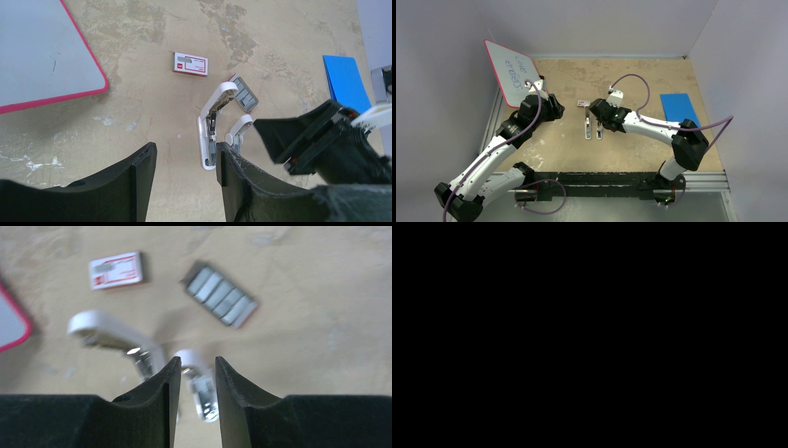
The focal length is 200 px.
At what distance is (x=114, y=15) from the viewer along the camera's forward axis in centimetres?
35.3

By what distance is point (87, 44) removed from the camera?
317mm

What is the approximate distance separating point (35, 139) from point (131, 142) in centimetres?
13.2

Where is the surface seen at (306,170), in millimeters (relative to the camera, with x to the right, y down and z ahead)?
(129, 69, 236)

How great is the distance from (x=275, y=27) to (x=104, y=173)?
0.55 meters

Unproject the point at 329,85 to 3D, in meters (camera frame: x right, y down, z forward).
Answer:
(0.380, -0.079, 0.574)

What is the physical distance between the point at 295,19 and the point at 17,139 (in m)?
0.67

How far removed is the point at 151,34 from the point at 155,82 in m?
0.09

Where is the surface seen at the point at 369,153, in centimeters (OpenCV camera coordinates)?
(17.5, 4.2, 20.2)

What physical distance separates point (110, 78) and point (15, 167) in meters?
0.18

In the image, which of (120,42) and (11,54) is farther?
(120,42)

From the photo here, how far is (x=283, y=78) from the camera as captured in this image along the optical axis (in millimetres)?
502

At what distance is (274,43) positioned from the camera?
50.7 centimetres

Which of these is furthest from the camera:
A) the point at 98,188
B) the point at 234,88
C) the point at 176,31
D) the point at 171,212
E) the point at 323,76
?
the point at 323,76

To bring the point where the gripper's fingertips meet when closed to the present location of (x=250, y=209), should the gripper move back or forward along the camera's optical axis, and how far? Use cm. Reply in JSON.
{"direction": "back", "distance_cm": 8.4}

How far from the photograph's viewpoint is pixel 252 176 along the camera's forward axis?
3.30 inches

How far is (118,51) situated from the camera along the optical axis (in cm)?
34.7

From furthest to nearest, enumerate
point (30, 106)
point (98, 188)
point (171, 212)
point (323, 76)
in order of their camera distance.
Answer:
1. point (323, 76)
2. point (171, 212)
3. point (30, 106)
4. point (98, 188)

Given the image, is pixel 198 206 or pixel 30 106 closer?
pixel 30 106

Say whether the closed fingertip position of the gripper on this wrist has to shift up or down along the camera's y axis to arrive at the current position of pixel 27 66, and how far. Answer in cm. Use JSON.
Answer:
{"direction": "up", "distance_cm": 7.4}

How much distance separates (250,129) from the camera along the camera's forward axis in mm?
438

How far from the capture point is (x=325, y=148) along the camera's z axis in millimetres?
210

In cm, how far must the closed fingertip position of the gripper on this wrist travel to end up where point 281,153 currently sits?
16.0

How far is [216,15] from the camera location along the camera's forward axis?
1.466 feet

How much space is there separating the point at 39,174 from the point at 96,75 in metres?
0.16

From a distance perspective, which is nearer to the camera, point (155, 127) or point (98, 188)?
point (98, 188)

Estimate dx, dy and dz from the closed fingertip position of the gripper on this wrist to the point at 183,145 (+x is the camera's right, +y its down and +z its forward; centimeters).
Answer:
(-2.1, 3.5, 22.2)
